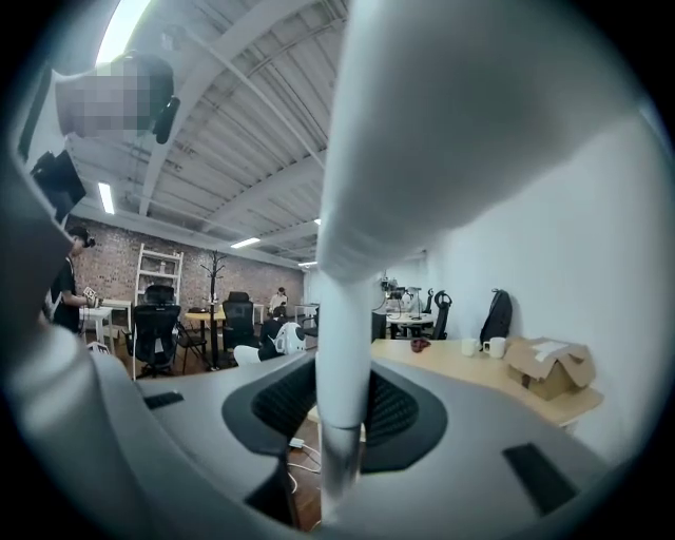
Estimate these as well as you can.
farther object (the point at (246, 168) | the point at (226, 289)): point at (226, 289)
the point at (285, 172) vs the point at (191, 269) farther: point at (191, 269)
dist the point at (248, 315) to the point at (191, 269) (m): 3.10
Euclidean distance the point at (246, 168) to the point at (285, 172) (m): 0.67
range offset the point at (215, 217) behind the point at (192, 316) (m): 1.06
